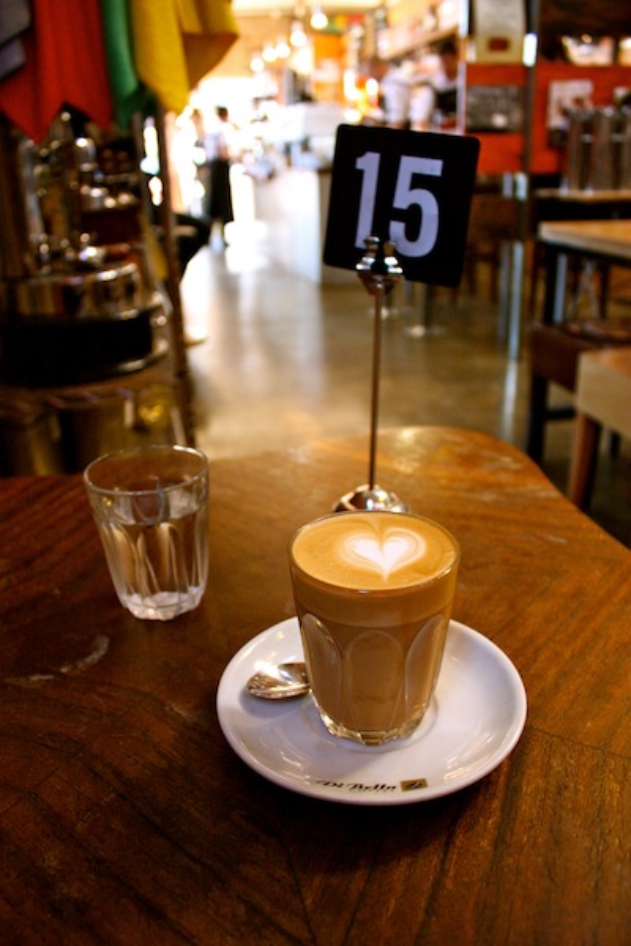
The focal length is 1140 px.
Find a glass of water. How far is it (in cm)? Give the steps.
Position in the image: (153, 525)
Endpoints: (141, 446), (168, 620)
Apparent size = √((168 − 141)² + (620 − 446)²) = 176 px
Physical size ≈ 10.0 cm
Distance from the camera = focal length × physical size / apparent size = 1140 × 10.0 / 176 = 64.8 cm
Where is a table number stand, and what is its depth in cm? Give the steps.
Position in the image: (379, 287)
Endpoints: (369, 511), (379, 240)
Apparent size = √((379 − 369)² + (511 − 240)²) = 271 px
Physical size ≈ 16.2 cm
Distance from the camera = focal length × physical size / apparent size = 1140 × 16.2 / 271 = 68.1 cm
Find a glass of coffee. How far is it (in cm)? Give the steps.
Position in the image: (373, 618)
Endpoints: (371, 744), (374, 513)
Apparent size = √((374 − 371)² + (744 − 513)²) = 231 px
Physical size ≈ 10.7 cm
Distance from the camera = focal length × physical size / apparent size = 1140 × 10.7 / 231 = 52.8 cm
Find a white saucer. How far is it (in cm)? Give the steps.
Position in the image: (388, 767)
Endpoints: (224, 729), (524, 722)
Apparent size = √((524 − 224)² + (729 − 722)²) = 300 px
Physical size ≈ 13.9 cm
Distance from the camera = focal length × physical size / apparent size = 1140 × 13.9 / 300 = 52.8 cm
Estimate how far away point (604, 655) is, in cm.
59.2
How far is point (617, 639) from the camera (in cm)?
60.5
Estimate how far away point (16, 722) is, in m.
0.56
